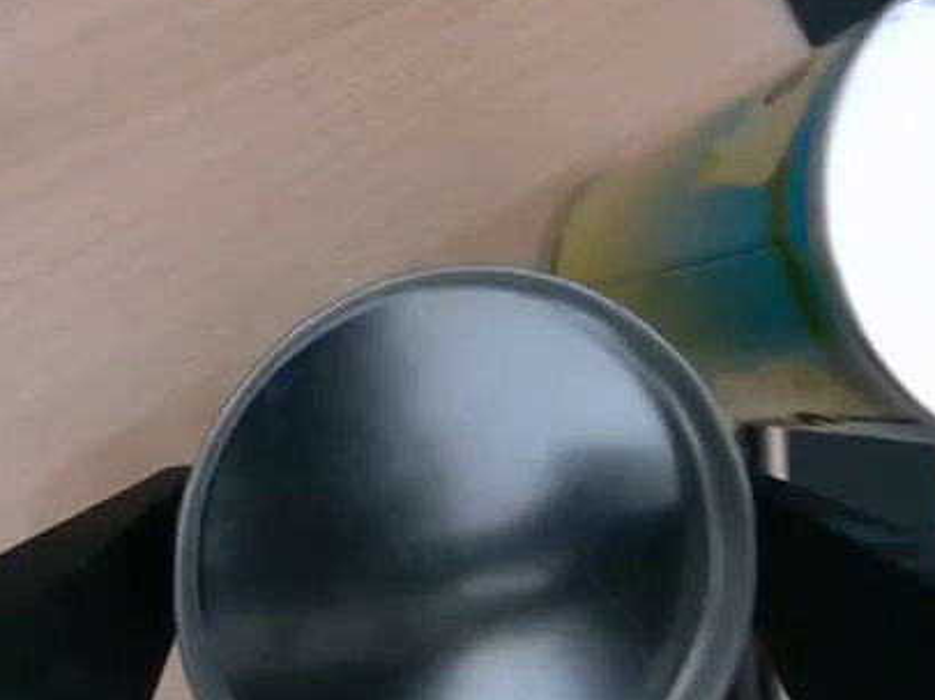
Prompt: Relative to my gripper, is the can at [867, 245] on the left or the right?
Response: Easy: right.

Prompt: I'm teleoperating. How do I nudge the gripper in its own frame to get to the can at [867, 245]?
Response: Move the gripper 5.5 cm to the right, 3.5 cm up and 0.7 cm forward.

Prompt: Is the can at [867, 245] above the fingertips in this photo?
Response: Yes.

